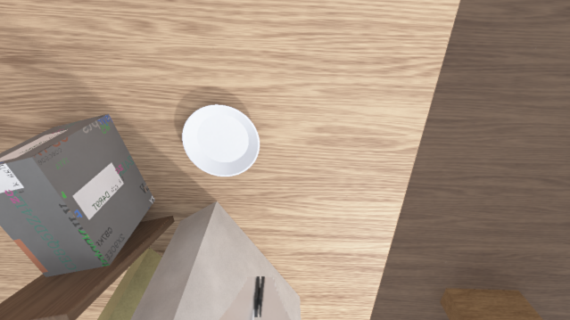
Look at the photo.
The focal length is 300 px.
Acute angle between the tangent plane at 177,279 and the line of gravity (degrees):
0
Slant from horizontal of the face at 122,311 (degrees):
90
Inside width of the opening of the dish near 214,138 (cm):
6
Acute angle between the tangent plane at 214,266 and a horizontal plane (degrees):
90
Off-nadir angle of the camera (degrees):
26
